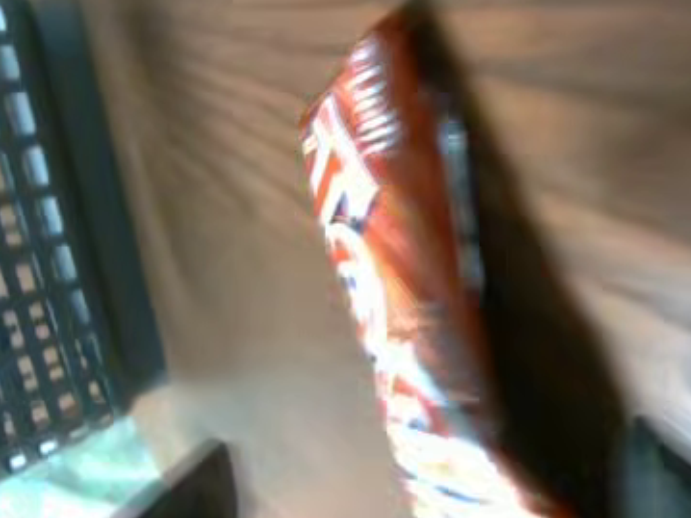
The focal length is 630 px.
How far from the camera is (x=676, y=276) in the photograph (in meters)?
0.090

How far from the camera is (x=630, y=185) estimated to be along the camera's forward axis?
0.305 ft

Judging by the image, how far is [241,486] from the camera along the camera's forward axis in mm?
88

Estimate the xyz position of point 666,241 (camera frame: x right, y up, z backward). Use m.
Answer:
(0.049, 0.003, -0.090)

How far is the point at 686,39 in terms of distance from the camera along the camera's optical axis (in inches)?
3.10

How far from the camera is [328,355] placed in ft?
0.723

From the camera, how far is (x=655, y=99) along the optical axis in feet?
0.279

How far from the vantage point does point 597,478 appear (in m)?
0.117

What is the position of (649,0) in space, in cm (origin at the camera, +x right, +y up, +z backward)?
(4.2, 3.6, -8.2)

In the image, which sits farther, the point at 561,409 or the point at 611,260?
the point at 561,409

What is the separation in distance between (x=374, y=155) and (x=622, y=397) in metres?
0.063

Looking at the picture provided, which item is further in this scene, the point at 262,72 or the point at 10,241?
the point at 10,241

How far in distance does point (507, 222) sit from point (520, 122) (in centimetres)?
2.0

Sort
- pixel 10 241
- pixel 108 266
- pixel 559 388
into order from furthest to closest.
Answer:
pixel 108 266 > pixel 10 241 > pixel 559 388

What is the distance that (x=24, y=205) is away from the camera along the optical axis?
44.9cm

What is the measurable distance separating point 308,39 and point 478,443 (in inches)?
4.56

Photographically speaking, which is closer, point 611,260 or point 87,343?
point 611,260

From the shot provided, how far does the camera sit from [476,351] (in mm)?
111

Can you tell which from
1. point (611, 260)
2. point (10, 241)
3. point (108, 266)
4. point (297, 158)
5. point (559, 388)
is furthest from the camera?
point (108, 266)

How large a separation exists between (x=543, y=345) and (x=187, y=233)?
0.851 feet

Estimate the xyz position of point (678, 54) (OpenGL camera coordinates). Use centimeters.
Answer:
(4.5, 2.8, -8.0)

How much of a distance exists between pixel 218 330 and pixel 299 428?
9.5 centimetres

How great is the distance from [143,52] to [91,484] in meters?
0.886
